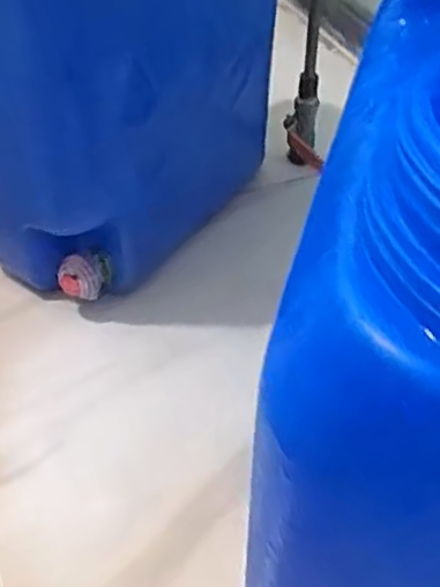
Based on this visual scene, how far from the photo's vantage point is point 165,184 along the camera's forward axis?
69.6cm

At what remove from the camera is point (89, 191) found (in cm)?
68.3

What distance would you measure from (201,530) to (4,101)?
0.398 metres

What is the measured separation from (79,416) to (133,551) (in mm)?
123

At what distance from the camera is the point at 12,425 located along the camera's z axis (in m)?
0.590

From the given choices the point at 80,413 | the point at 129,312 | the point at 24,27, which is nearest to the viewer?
the point at 24,27

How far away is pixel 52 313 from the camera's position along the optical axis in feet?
2.188

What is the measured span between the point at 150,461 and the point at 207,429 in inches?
2.04

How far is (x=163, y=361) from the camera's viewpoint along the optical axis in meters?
0.631

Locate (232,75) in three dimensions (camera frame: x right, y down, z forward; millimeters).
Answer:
(13, -204, 645)

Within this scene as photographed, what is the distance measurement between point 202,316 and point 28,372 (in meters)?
0.165

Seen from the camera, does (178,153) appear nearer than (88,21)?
No

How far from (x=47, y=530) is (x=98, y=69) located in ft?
1.228

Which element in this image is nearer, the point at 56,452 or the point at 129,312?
the point at 56,452

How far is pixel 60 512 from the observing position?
0.548 metres

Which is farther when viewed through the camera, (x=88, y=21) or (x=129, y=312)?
(x=129, y=312)

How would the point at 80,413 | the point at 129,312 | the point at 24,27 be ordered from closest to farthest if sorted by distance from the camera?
the point at 24,27
the point at 80,413
the point at 129,312

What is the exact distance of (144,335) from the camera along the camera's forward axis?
2.135 ft

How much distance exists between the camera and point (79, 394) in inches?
24.11

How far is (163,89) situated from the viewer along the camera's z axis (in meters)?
0.629

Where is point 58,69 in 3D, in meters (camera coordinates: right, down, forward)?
(-0.140, -0.193, 0.584)

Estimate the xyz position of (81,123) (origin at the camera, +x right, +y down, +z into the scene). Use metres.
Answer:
(-0.129, -0.158, 0.634)

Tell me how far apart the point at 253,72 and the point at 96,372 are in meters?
0.320
